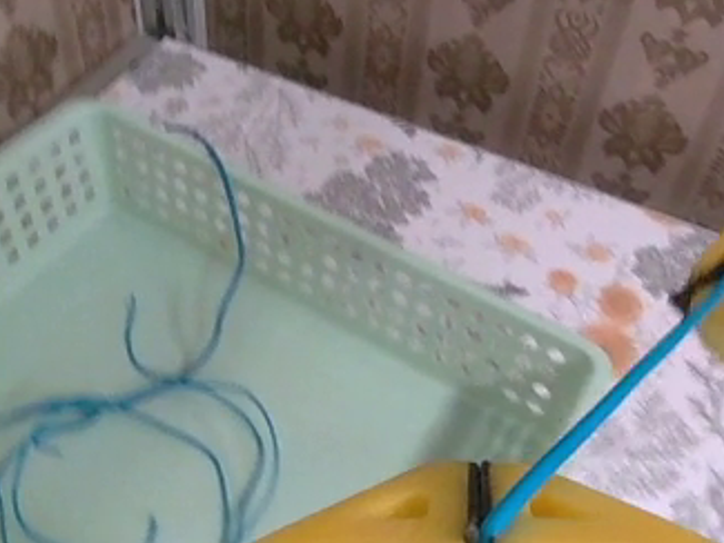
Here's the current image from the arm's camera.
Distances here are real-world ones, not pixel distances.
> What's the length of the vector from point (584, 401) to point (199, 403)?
around 20.6 centimetres
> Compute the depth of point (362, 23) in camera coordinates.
around 66.8 centimetres
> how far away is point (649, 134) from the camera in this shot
around 62.1 centimetres
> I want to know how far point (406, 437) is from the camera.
around 47.7 centimetres
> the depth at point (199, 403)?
around 48.3 centimetres
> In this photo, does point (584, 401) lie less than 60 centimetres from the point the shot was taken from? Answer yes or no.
yes
